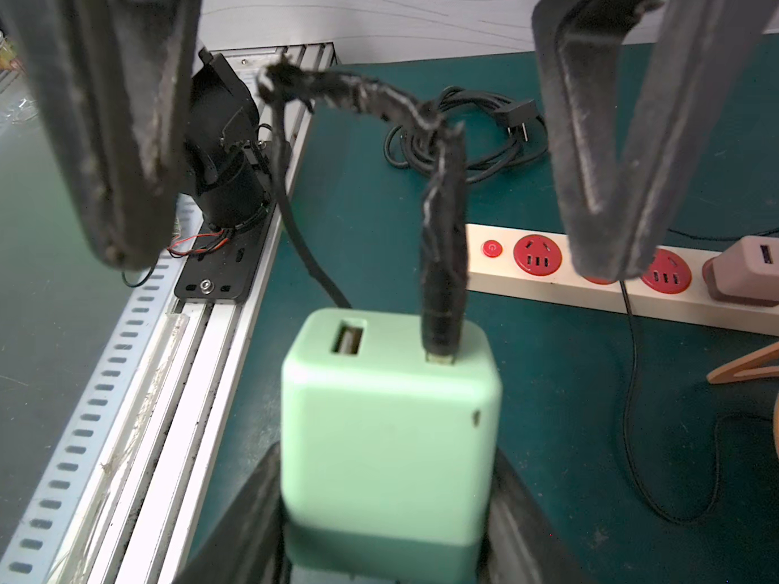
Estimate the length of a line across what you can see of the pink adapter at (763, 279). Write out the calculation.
True size: about 4.8 cm
Endpoints: (762, 305), (767, 237)
Apparent size = sqrt((767 - 762)^2 + (305 - 237)^2) = 68 px
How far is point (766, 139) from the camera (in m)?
0.41
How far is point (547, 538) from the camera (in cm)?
7.3
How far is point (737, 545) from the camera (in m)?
0.23
